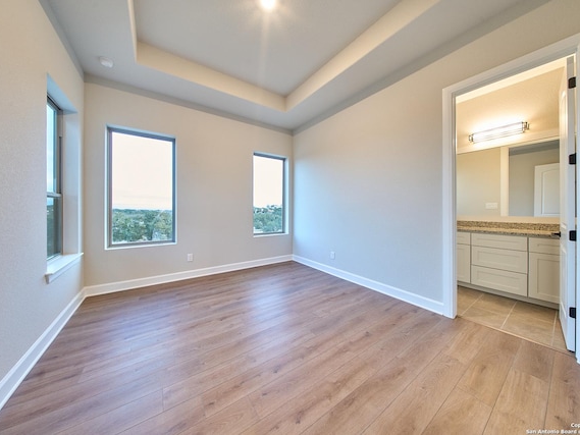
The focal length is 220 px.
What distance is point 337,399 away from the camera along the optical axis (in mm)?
1287

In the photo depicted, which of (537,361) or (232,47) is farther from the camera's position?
(232,47)

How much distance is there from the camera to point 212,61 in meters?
2.86

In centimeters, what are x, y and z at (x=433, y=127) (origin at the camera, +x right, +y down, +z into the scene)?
(151, -95, 235)

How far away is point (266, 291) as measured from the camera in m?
2.93

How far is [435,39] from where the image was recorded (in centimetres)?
218

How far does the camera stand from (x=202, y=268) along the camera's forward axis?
357 cm

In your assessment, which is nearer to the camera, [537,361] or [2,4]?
[2,4]

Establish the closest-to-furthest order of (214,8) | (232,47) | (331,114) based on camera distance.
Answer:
(214,8), (232,47), (331,114)

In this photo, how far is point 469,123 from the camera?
3.28 meters

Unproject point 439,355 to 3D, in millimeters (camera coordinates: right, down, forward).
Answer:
(1141, 1052, 1696)

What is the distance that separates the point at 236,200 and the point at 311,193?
1370 millimetres

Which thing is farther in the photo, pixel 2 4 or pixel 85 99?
pixel 85 99

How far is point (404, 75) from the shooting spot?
2.60 meters

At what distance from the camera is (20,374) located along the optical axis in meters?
1.38

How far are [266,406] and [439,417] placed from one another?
0.93 m

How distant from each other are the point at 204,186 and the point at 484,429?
3.74 m

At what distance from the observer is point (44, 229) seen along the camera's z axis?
69.1 inches

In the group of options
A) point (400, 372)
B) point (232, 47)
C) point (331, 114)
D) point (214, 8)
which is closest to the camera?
point (400, 372)

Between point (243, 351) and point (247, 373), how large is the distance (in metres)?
0.23

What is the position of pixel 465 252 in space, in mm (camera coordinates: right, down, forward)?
(2393, 475, 3044)

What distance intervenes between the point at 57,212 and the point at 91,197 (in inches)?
17.7

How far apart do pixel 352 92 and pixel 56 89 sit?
10.7ft
